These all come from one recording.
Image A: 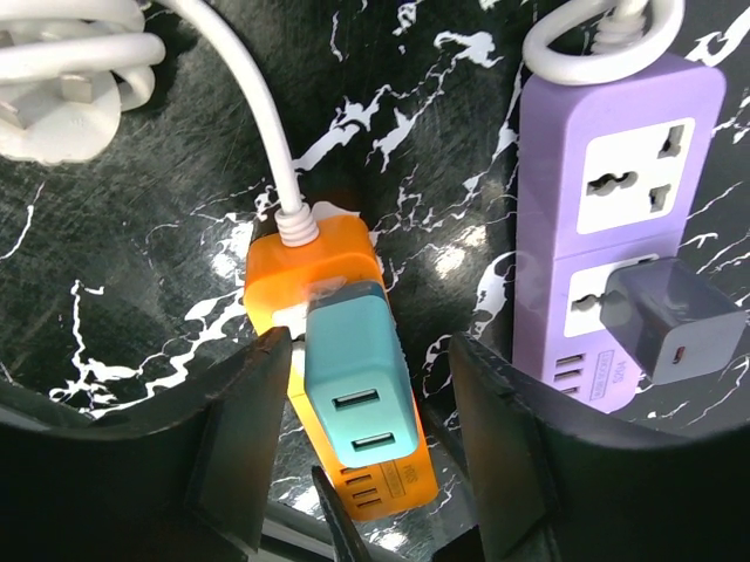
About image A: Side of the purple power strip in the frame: right.
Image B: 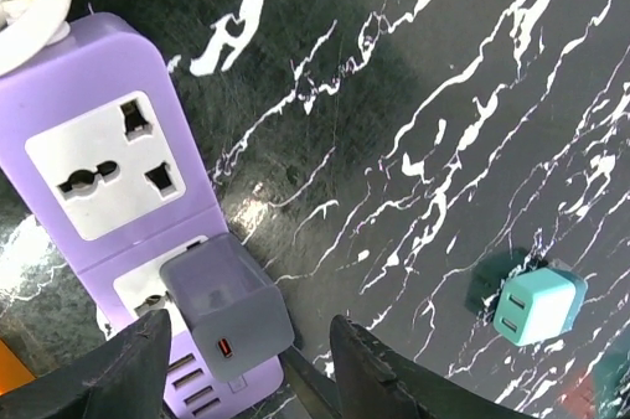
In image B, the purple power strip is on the left.
